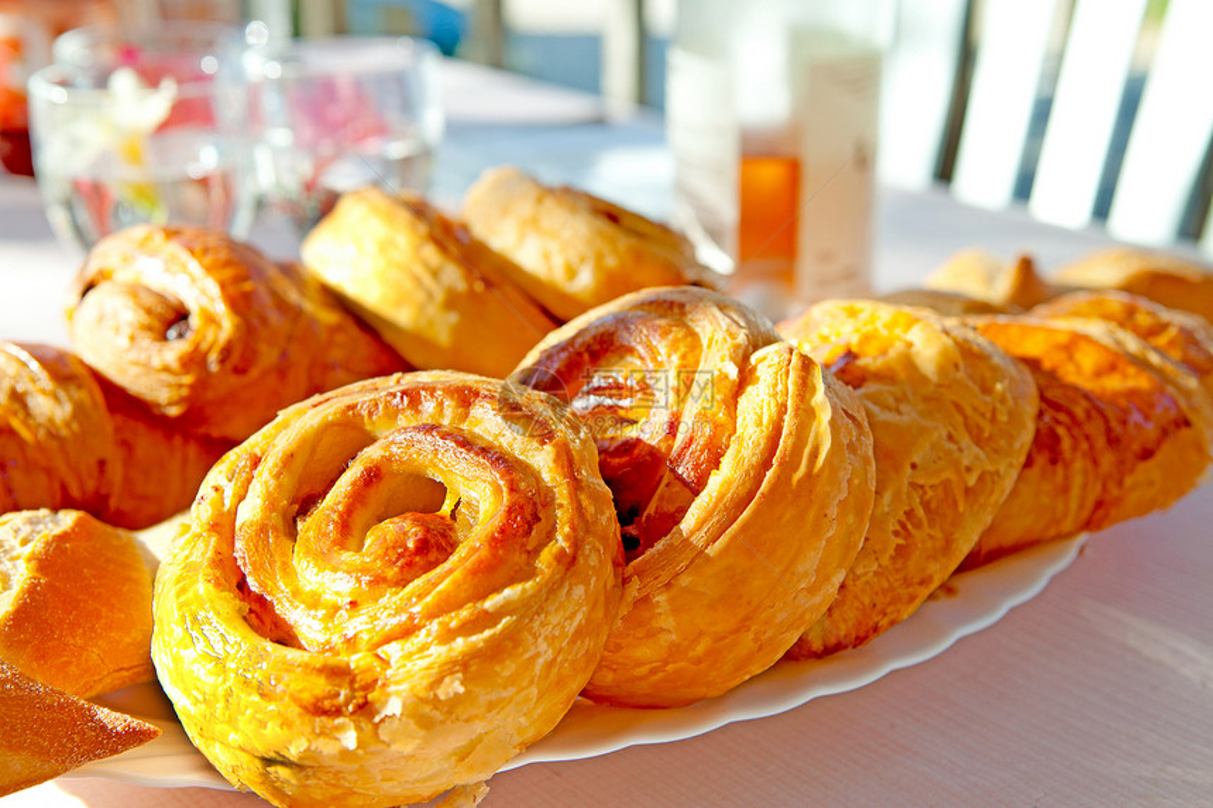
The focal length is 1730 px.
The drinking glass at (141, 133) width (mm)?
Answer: 80 mm
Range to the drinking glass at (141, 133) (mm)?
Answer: 658 mm
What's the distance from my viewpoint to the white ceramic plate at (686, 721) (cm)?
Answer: 39.3 cm
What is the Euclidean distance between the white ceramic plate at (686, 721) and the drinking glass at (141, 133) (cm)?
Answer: 37.3 cm
